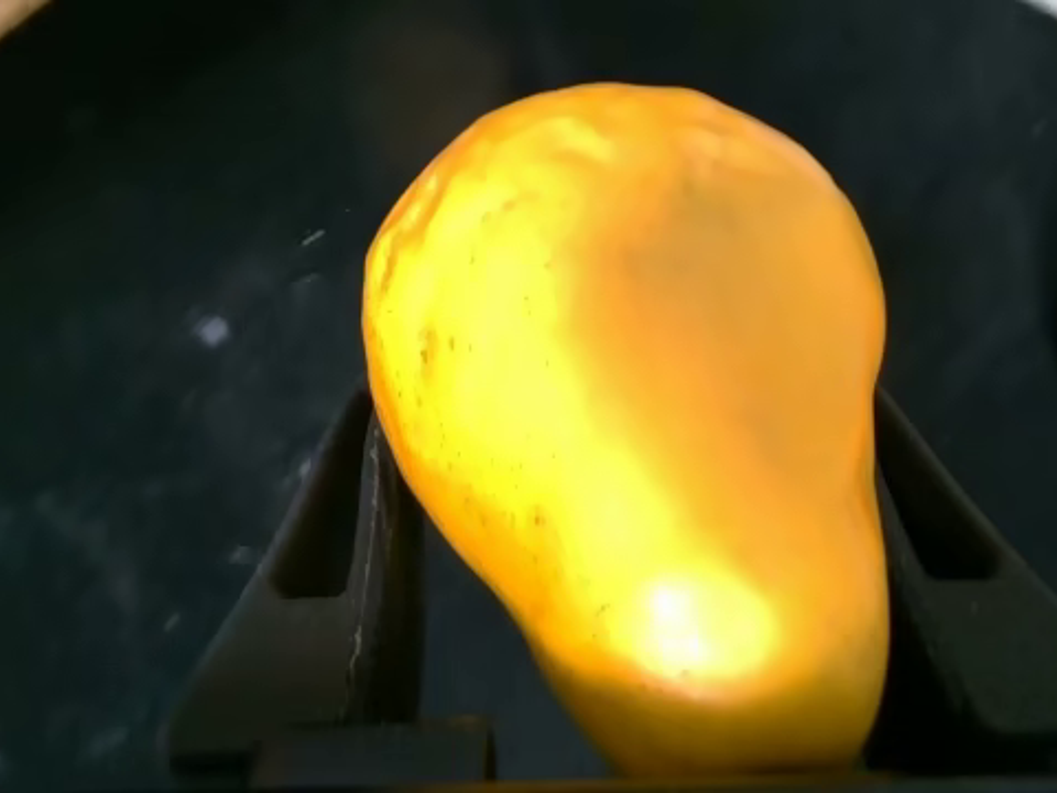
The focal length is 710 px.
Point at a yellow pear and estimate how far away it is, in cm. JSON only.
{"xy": [635, 419], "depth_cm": 6.1}
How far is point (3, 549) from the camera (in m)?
0.16
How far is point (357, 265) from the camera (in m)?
0.15
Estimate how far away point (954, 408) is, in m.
0.18
